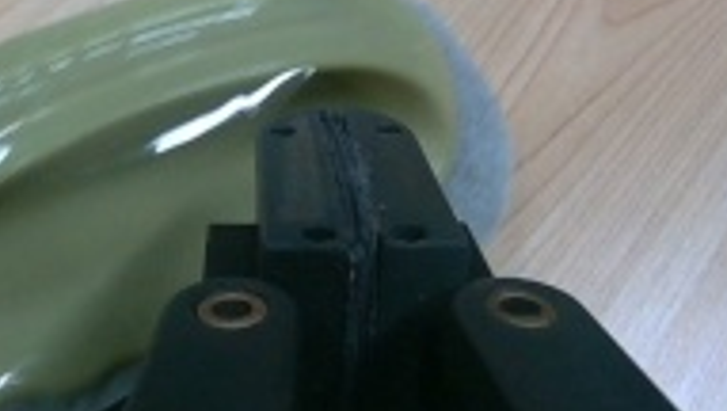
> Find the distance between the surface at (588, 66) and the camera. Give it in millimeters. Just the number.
204
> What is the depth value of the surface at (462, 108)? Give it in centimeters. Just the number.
19.2
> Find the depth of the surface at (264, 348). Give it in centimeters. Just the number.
6.9
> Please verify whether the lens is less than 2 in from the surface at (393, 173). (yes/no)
No
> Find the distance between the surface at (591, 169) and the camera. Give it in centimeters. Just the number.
19.1
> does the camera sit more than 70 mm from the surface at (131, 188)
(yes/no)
Yes
